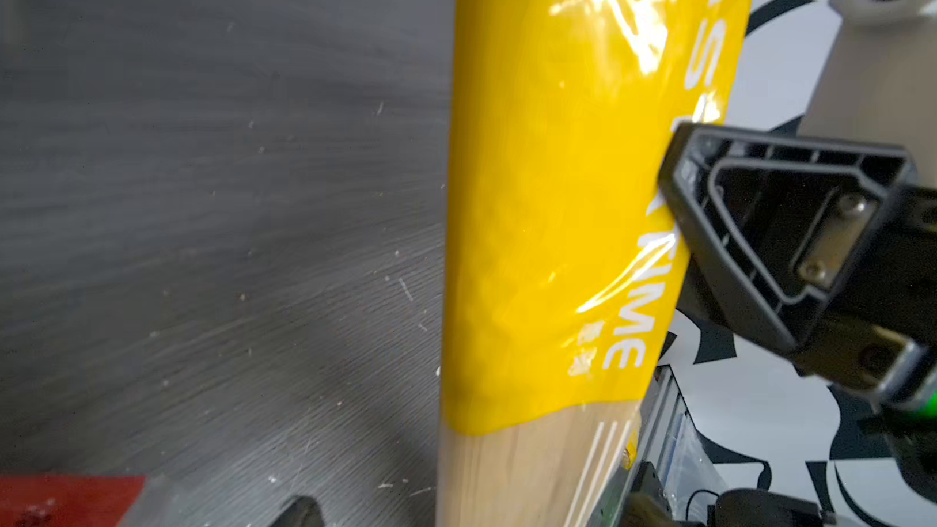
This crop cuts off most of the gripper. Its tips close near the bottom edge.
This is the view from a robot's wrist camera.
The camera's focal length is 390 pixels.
> Give me the in-plane correction for aiming the gripper at the long yellow packet. [inches] Reply in plain English.
Shift it 1 in right and 4 in up.
